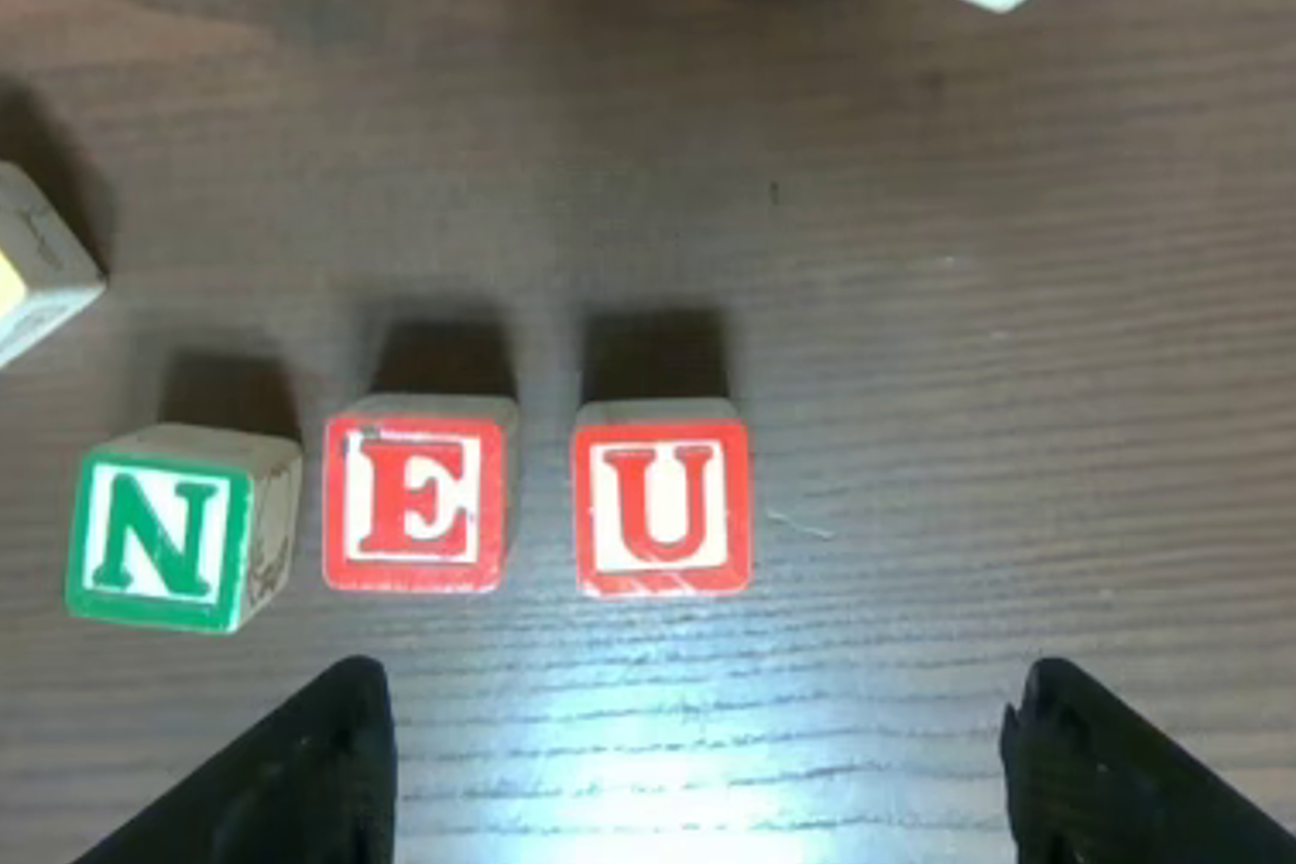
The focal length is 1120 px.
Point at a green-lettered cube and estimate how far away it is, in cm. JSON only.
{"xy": [186, 488], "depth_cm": 18.8}
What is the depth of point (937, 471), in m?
0.23
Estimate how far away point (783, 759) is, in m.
0.23
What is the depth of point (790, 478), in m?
0.22
